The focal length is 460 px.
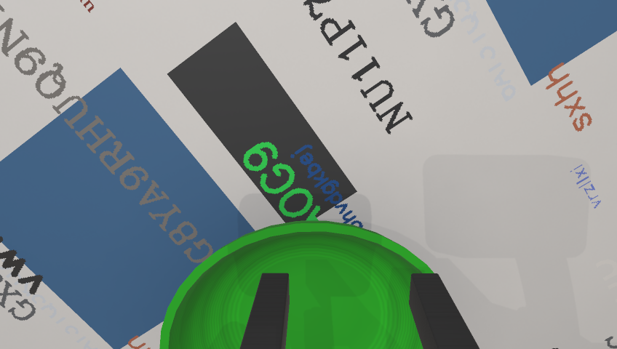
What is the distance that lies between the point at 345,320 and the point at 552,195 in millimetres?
93

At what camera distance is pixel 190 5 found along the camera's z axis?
14.9cm

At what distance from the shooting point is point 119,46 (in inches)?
6.00

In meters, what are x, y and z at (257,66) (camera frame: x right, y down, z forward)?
(-0.017, -0.037, 0.156)

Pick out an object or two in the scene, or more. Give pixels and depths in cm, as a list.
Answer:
- bowl (323,285): 18.0 cm

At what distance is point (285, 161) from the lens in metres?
0.167

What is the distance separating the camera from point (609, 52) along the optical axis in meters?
0.157

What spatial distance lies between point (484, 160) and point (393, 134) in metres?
0.036

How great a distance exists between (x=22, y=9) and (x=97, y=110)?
3.8 cm

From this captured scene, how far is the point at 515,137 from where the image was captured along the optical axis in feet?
0.545

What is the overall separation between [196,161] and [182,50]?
3.9cm

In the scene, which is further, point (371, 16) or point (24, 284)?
point (24, 284)

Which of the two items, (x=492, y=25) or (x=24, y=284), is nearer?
(x=492, y=25)

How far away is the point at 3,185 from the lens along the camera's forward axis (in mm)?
168

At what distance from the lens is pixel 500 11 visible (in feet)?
0.498

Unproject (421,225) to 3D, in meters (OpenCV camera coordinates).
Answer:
(0.043, 0.019, 0.177)

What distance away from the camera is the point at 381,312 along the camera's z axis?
18.5 cm
